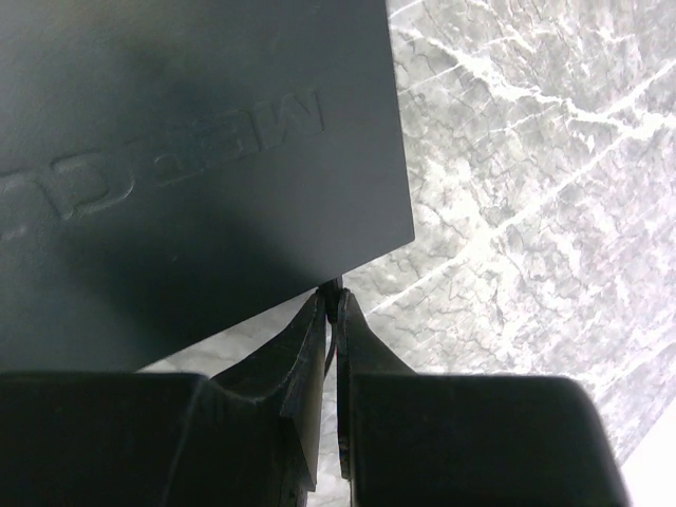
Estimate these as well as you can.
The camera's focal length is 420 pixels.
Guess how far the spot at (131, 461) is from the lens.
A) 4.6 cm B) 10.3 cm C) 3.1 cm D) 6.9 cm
C
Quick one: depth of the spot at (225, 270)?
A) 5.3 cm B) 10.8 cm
B
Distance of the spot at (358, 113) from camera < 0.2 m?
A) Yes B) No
A
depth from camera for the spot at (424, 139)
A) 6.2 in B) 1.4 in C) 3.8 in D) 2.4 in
A
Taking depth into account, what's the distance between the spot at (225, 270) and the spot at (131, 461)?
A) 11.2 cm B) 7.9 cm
B
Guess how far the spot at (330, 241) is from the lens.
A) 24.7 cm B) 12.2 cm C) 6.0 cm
B
